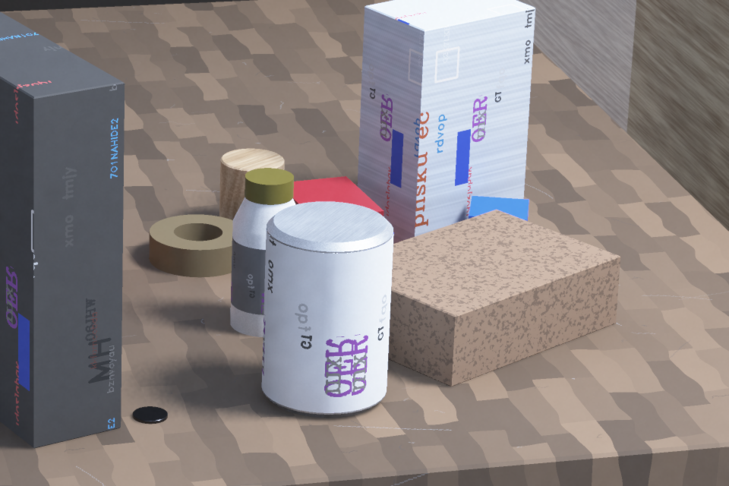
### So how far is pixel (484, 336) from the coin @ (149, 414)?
21 centimetres.

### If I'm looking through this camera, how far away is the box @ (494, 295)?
189 centimetres.

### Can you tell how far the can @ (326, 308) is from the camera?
180 centimetres.

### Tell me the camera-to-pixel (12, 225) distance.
175 centimetres.

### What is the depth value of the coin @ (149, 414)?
182 centimetres.

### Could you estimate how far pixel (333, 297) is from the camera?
180 centimetres.

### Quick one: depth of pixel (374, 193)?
208 centimetres.

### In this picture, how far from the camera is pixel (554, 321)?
193 centimetres.

